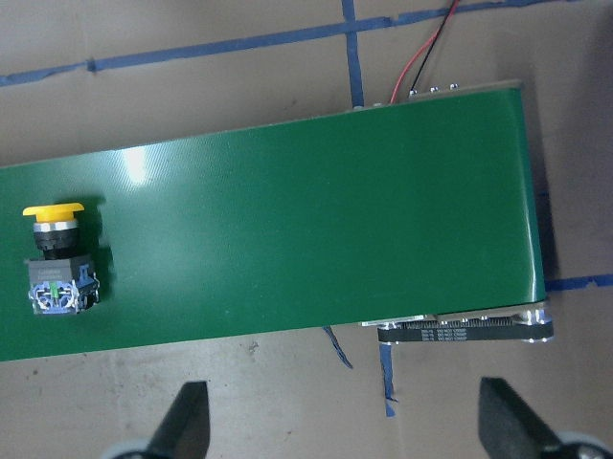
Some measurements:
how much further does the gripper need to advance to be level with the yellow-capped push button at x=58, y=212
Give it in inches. About 6.8 inches, forward only.
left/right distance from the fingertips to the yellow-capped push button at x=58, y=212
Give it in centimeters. It's 19.6 centimeters left.
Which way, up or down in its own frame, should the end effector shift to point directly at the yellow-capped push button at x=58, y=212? Move up.
